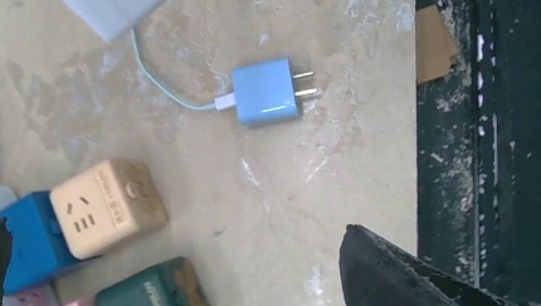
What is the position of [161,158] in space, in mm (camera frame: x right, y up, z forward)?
(-87, -4, 423)

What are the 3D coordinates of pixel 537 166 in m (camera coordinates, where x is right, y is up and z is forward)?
(0.174, -0.009, 0.379)

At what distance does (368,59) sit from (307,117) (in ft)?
0.195

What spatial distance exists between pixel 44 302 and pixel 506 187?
34.9 cm

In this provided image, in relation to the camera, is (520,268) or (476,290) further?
(520,268)

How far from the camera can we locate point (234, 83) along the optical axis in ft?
1.271

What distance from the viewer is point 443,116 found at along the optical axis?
40.5 centimetres

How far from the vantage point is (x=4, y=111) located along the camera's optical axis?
451 millimetres

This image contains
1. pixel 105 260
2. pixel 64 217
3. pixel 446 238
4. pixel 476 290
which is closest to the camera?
pixel 476 290

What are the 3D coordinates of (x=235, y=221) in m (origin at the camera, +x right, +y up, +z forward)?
(-0.028, -0.051, 0.409)

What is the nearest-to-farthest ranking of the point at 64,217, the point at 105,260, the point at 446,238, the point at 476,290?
the point at 476,290 < the point at 64,217 < the point at 446,238 < the point at 105,260

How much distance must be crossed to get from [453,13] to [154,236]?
0.909 feet

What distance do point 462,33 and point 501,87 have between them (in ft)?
0.155

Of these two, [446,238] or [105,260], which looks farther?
[105,260]

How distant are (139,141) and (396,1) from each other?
0.221 meters

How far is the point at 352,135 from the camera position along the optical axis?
398 mm

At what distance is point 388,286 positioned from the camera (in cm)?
11.7

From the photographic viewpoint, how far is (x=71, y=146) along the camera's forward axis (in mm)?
438

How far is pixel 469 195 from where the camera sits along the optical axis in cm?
39.2

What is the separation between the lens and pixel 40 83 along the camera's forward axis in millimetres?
447

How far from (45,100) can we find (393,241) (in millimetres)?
302

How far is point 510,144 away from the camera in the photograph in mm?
383
